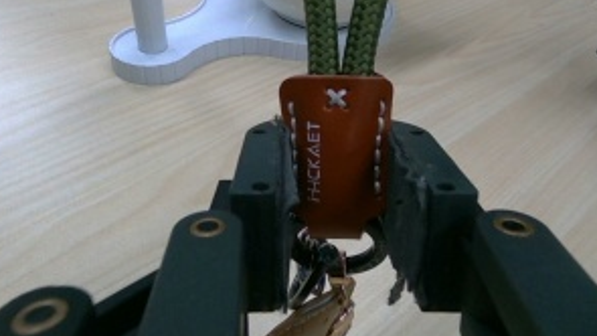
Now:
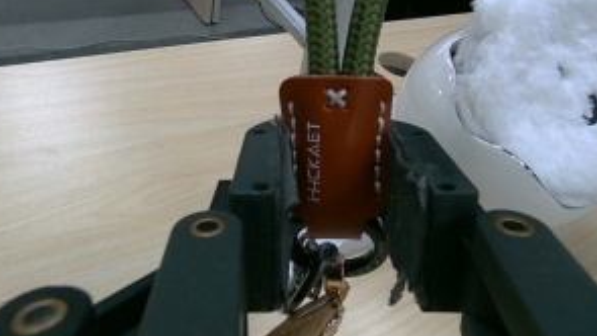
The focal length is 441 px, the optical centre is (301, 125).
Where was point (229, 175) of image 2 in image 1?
[113, 26]
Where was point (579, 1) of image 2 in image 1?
out of view
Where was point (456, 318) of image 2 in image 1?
hidden
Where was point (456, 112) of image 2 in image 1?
out of view
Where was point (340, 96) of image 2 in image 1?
moved
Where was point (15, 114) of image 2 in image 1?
out of view
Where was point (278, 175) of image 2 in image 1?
on the gripper
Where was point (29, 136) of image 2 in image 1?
out of view
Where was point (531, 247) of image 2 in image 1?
on the gripper
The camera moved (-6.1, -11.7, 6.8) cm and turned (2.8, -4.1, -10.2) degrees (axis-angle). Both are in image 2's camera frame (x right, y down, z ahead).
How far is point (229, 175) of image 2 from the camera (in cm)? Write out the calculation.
Same point in image 1: (113, 26)
Lens distortion: small
With the camera's turn undone = (113, 26) rotated by (-2.8, 4.1, 10.2) degrees = (169, 23)
Parallax in y = 23 - 175 = -152 px
Pixels from centre = 23 - 125 = -102 px
Depth = (focal length × move down - pixels from centre × move ahead) / parallax = (441 × (-11.7) - (-102) × 6.8) / (-152) = (-5159.7 - (-693.6)) / (-152) = -4466.1 / (-152) = 29.4 cm
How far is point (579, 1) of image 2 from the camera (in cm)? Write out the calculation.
Same point in image 1: out of view, so can't triangulate
Depth by eye ≈ 23.1 cm
